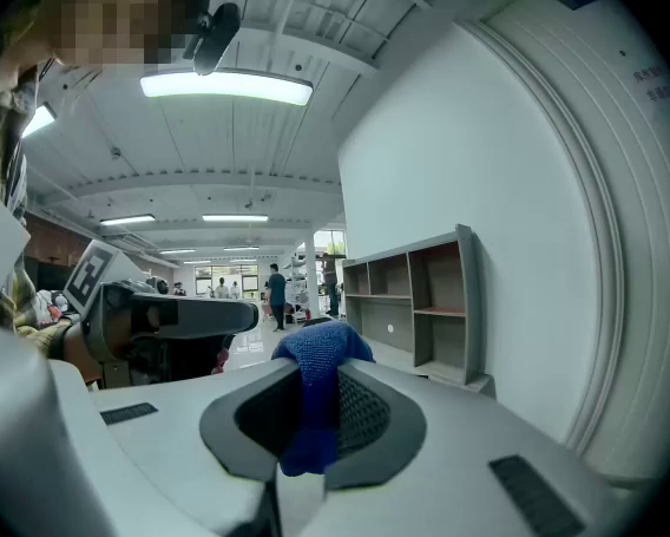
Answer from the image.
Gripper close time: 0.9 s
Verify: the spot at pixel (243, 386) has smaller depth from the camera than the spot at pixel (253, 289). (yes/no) Yes
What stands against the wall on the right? It is an open shelving unit with several compartments.
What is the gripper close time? The gripper close time is 0.9 s.
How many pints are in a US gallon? Eight pints
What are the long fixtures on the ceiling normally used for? They are used to light the room.
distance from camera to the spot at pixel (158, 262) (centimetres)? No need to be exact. Roughly 383 cm
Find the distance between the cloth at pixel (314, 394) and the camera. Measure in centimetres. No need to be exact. Roughly 9 cm
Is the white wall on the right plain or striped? Plain
